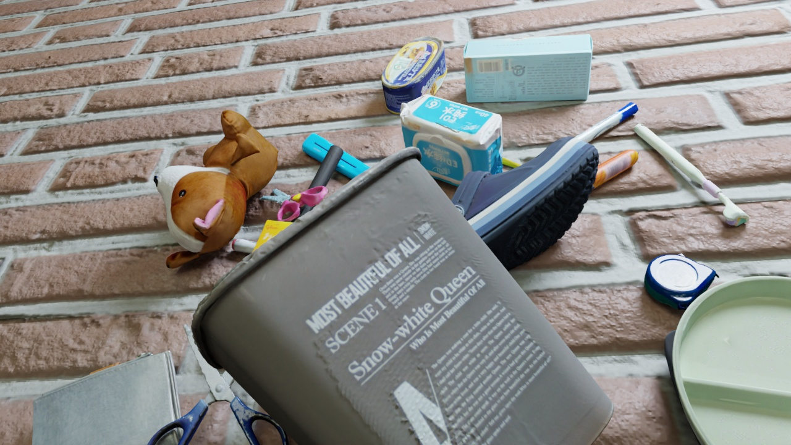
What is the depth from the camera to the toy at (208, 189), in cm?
69.3
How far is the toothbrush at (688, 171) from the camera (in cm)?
65.3
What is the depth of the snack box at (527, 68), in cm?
79.8
